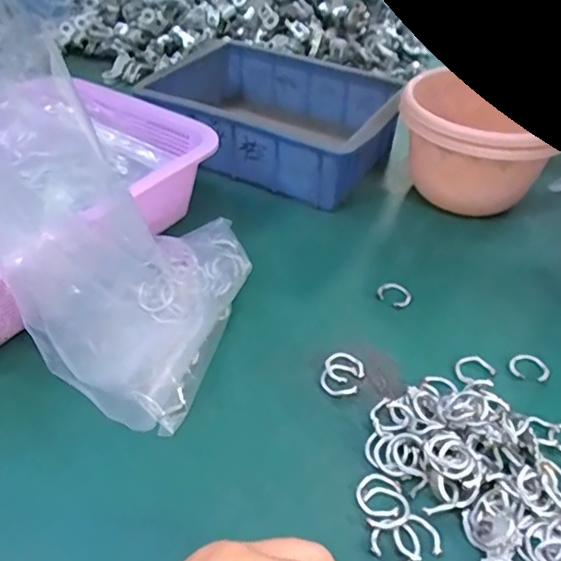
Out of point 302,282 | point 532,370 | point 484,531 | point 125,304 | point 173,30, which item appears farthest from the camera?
point 173,30

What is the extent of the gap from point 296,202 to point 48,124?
0.23m

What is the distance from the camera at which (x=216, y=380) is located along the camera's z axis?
1.202 feet

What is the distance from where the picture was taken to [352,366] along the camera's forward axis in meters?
0.37

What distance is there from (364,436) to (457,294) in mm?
159

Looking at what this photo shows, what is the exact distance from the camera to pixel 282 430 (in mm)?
342

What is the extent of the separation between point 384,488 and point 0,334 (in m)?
0.27

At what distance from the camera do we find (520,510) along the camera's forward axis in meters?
0.30

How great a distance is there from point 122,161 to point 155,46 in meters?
0.37

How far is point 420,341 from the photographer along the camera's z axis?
0.40m

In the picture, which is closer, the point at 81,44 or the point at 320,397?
the point at 320,397

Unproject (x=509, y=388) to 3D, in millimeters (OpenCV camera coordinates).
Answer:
(154, 73, 368)

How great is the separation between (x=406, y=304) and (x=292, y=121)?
0.33 m

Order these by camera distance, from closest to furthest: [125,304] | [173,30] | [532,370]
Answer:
[125,304] < [532,370] < [173,30]

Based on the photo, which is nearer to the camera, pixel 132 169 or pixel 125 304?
pixel 125 304

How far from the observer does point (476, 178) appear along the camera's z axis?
0.47m

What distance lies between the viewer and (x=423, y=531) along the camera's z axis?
294 millimetres

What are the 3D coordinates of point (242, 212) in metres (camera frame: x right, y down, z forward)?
(-0.036, -0.063, 0.507)

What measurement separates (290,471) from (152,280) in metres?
0.15

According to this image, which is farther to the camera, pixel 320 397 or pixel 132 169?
pixel 132 169

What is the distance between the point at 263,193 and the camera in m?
0.53

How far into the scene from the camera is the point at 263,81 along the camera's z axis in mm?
656

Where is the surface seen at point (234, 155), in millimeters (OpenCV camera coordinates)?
(-45, -123, 537)
